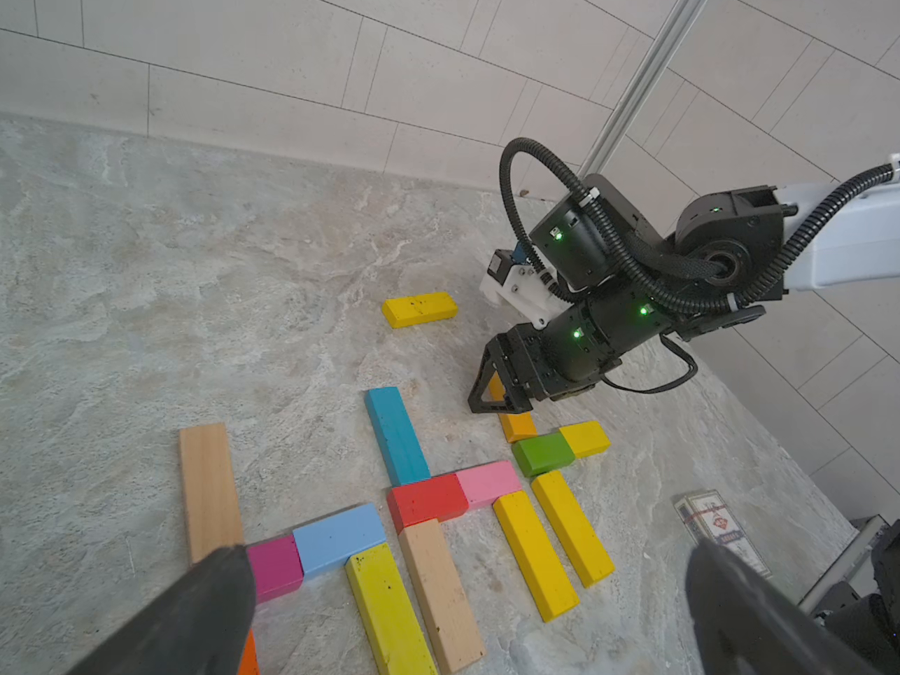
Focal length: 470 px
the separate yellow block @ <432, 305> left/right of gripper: Left.
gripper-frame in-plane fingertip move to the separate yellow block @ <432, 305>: Left by 46 mm; down by 164 mm.
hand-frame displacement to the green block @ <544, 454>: Right by 70 mm; down by 248 mm; forward by 280 mm.
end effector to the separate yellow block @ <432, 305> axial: 413 mm.
